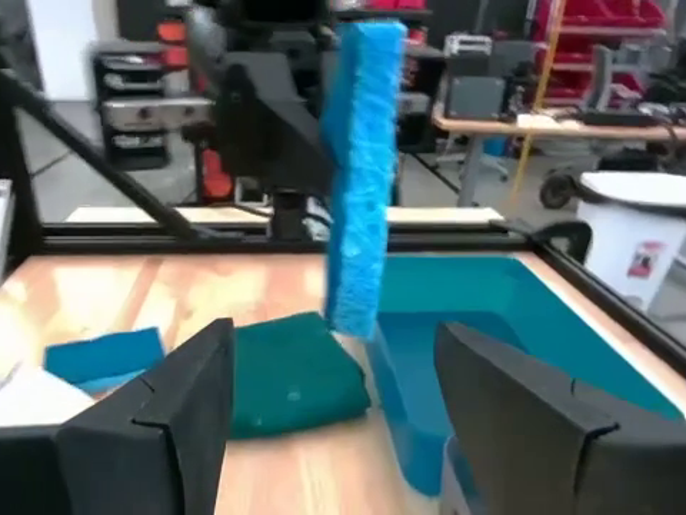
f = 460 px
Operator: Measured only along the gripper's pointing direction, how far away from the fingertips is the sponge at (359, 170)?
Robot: 0.061 meters
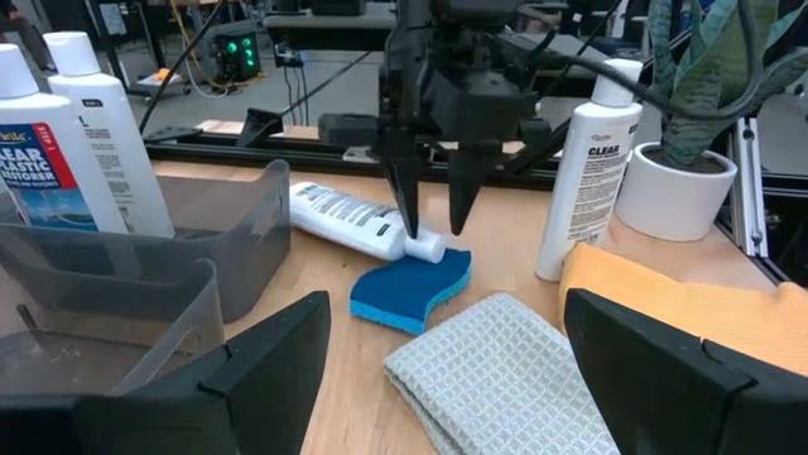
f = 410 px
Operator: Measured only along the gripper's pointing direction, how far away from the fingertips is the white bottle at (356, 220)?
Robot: 0.251 meters
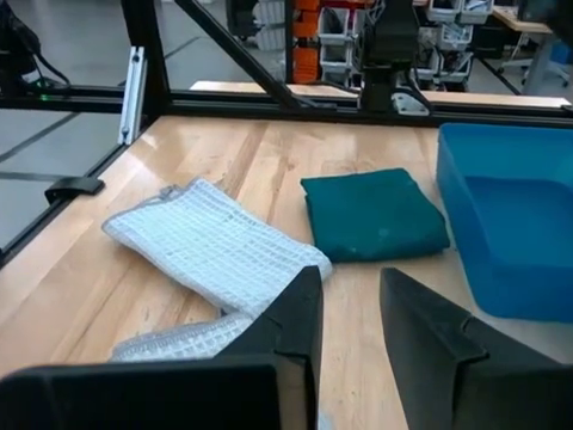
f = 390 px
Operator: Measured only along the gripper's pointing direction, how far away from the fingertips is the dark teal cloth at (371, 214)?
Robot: 0.270 meters
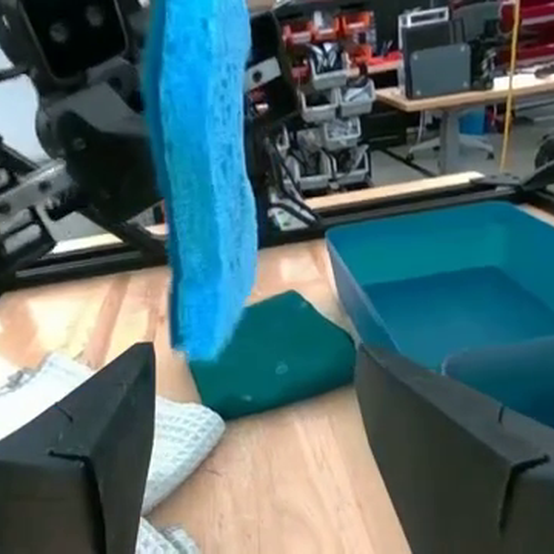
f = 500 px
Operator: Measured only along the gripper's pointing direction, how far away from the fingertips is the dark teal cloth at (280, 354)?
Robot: 0.259 meters
